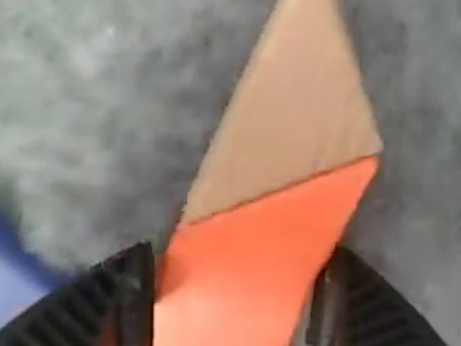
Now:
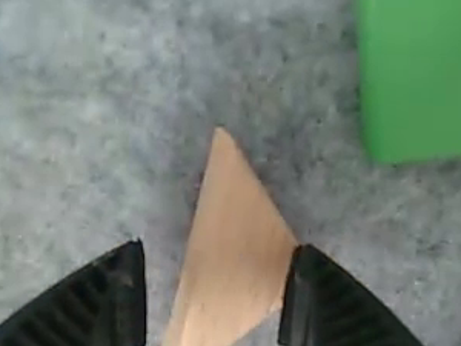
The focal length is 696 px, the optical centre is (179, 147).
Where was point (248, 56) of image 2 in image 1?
out of view
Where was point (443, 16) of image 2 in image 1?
out of view
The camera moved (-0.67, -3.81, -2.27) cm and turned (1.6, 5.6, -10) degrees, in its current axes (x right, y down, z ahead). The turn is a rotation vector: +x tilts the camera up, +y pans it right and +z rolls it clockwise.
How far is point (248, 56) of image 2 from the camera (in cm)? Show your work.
In image 1: out of view, so can't triangulate
Depth: about 11.6 cm
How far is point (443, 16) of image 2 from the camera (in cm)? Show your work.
In image 1: out of view, so can't triangulate
Depth: about 10.4 cm
